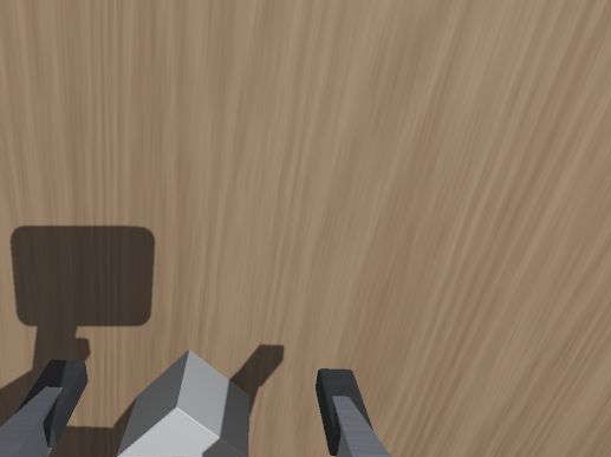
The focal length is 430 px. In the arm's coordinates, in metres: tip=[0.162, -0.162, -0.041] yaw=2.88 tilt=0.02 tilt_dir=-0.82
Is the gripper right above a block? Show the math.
Block: at (187, 429)
Where the gripper would land: (214, 299)
Error right in the picture ≈ -0.006 m
Error up in the picture ≈ -0.035 m
Picture right, in the arm's axes = (cos(yaw), sin(yaw)) = (cos(2.88), sin(2.88)) = (-0.966, 0.259)
Picture up, in the arm's axes = (-sin(yaw), cos(yaw)) = (-0.259, -0.966)
Move = error right * picture right + error up * picture up = -0.006 * (-0.966, 0.259) + (-0.035) * (-0.259, -0.966) = (0.015, 0.032) m
Target = tip + move = (0.162, -0.162) + (0.015, 0.032) = (0.177, -0.130) m
Distance to move = sqrt(0.015^2 + 0.032^2) = 0.035 m
Lined up (within 0.02 m)? 0.035 >= 0.02, so no
